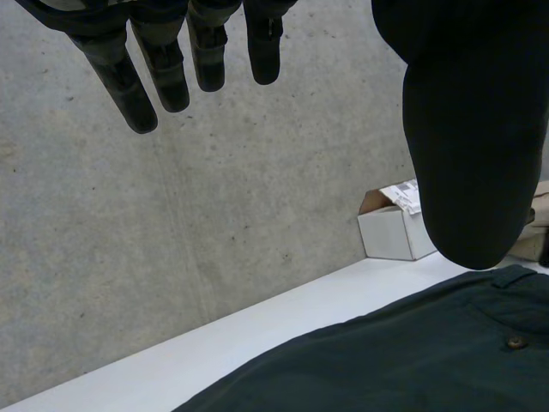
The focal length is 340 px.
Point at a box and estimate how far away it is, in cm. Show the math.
Location: (393, 231)
Edges: (383, 188), (403, 259)
Span in the image = √((403 - 383)² + (259 - 188)²) = 74 px
Physical span ≈ 16.7 cm
Depth = focal length · physical span / span in the image = 340 · 16.7 / 74 = 76.7 cm
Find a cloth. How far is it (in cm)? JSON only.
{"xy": [461, 345], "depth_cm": 29.2}
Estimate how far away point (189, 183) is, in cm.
69.7
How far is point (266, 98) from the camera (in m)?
0.793
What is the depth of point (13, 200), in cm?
56.6
